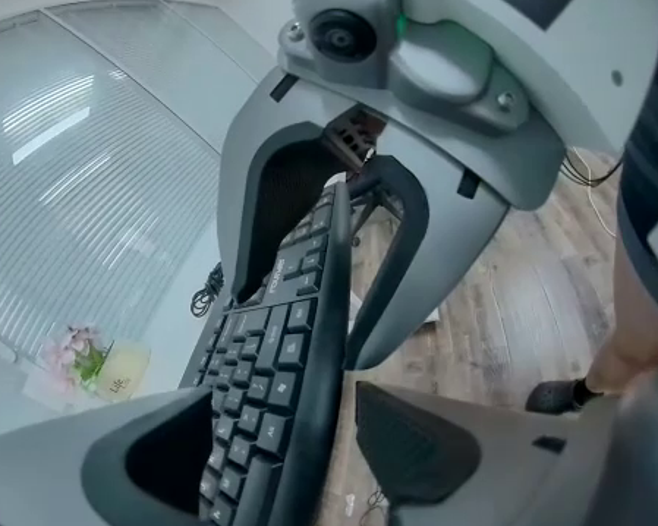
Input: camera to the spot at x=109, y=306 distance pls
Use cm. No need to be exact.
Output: Roughly 40 cm.
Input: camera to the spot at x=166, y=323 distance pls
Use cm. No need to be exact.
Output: Roughly 40 cm.
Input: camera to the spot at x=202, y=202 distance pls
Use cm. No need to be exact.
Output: Roughly 75 cm.
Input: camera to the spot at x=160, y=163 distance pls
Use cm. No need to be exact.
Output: Roughly 63 cm.
